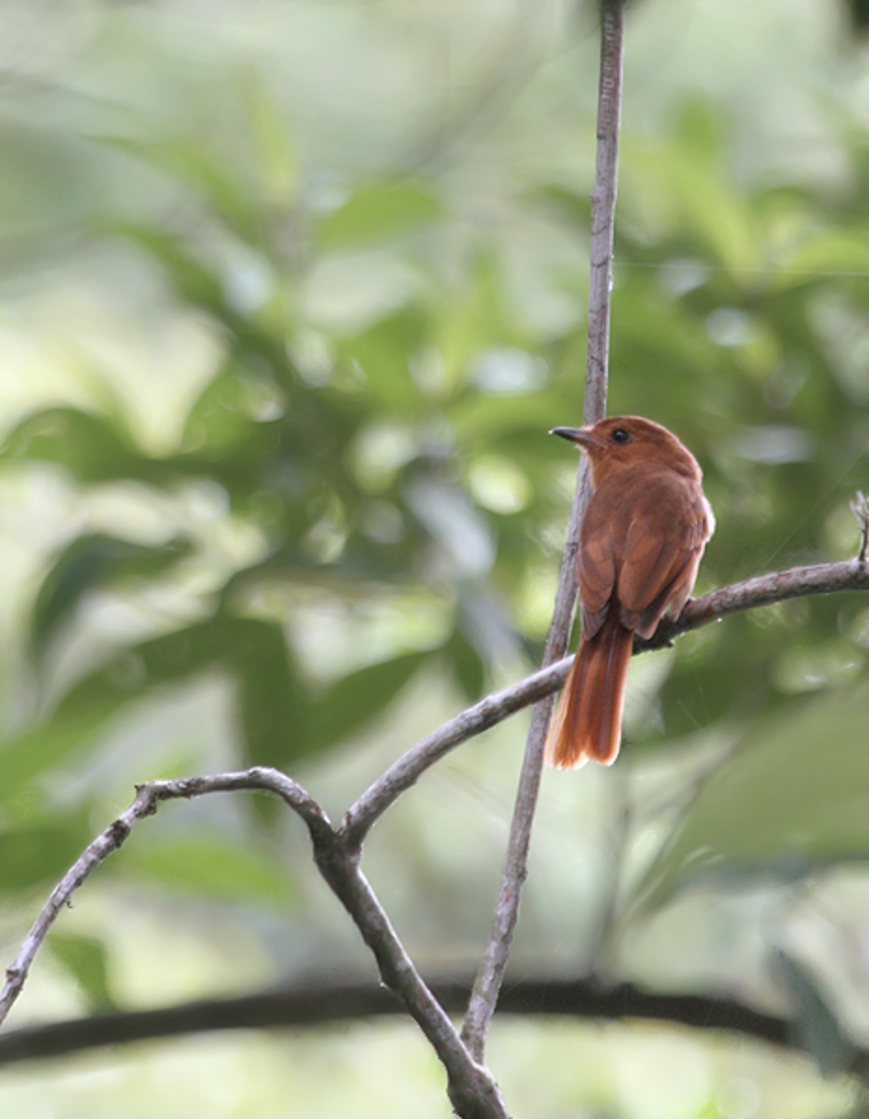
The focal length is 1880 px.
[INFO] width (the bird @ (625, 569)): 53 mm
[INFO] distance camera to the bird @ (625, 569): 823 mm
